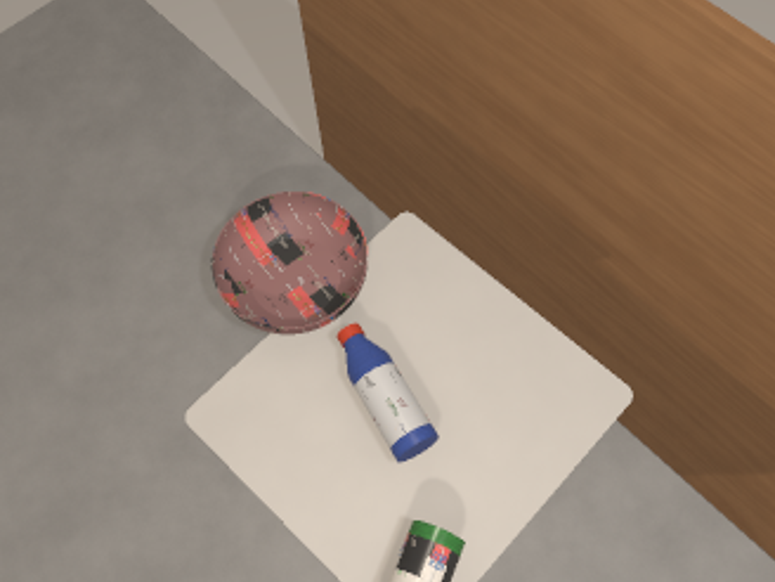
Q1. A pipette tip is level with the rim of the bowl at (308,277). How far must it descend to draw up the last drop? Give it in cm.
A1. 5

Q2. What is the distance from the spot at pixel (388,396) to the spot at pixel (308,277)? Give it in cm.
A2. 20

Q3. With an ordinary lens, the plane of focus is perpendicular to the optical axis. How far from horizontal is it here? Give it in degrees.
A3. 26

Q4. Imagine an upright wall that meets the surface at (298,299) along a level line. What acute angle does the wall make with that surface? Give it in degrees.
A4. 90

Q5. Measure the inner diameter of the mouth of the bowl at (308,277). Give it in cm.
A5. 18

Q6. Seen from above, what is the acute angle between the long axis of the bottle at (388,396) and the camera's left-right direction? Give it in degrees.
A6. 61

